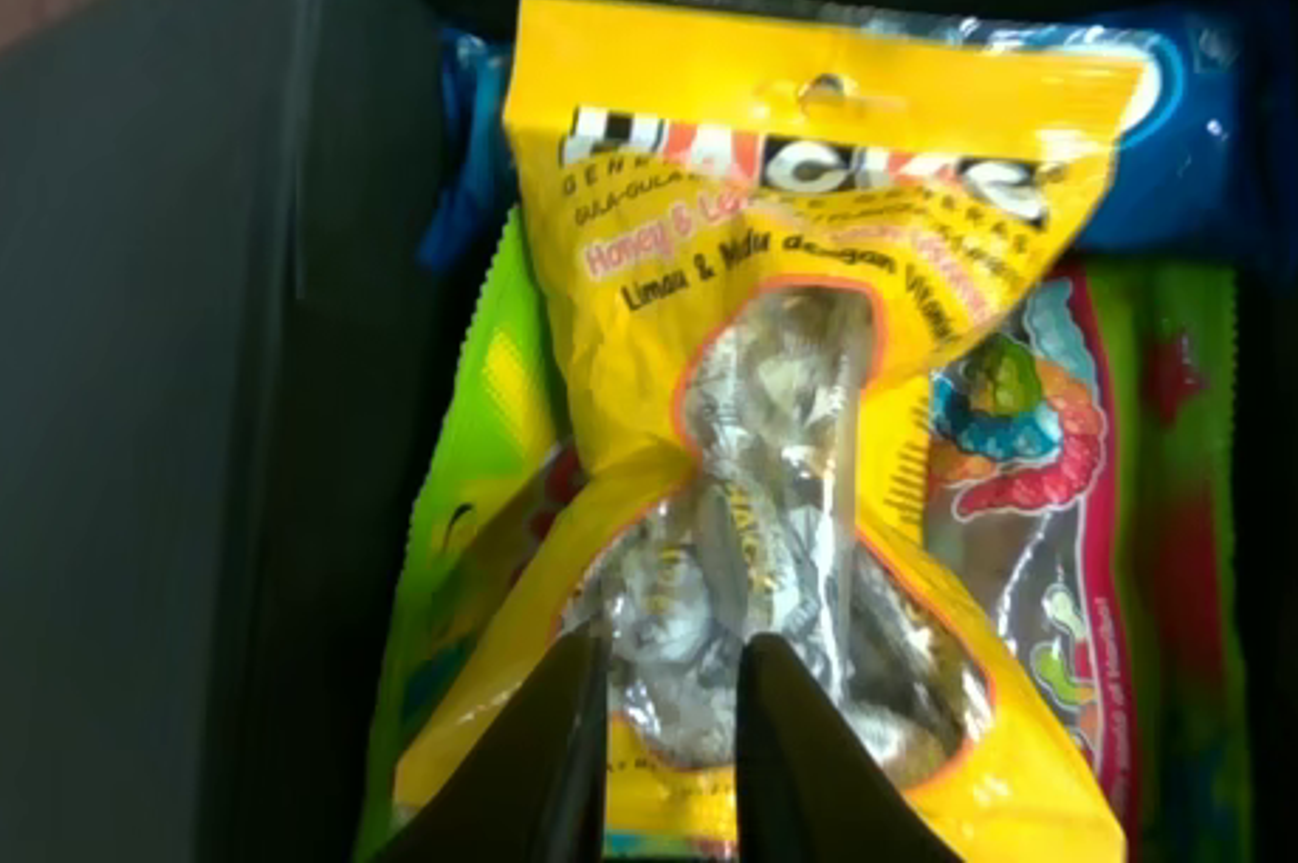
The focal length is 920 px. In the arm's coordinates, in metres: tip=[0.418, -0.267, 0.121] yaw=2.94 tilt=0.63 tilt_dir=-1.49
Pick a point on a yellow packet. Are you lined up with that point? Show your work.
Yellow packet: pixel (811, 187)
Spot straight below the gripper: (716, 622)
Gap right in the picture ~ 0.015 m
Gap up in the picture ~ 0.073 m
Picture right, in the arm's axes = (cos(yaw), sin(yaw)) = (cos(2.94), sin(2.94)) = (-0.980, 0.200)
Picture up, in the arm's axes = (-sin(yaw), cos(yaw)) = (-0.200, -0.980)
Move = gap right * picture right + gap up * picture up = 0.015 * (-0.980, 0.200) + 0.073 * (-0.200, -0.980) = (-0.029, -0.069) m
Target = tip + move = (0.418, -0.267) + (-0.029, -0.069) = (0.389, -0.336) m
Length of the move = sqrt((-0.029)**2 + (-0.069)**2) = 0.075 m
Lined up (within 0.02 m)? 0.075 >= 0.02, so no
